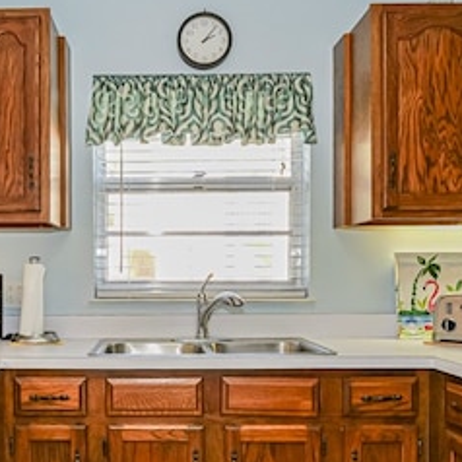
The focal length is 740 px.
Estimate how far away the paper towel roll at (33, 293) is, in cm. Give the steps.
Endpoints: (36, 256), (30, 340)
Physical span ≈ 33.9 cm
Span in pixels = sqrt((36 - 30)^2 + (340 - 256)^2) = 84 px
Depth = focal length * physical span / span in pixels = 740 * 33.9 / 84 = 298.6 cm
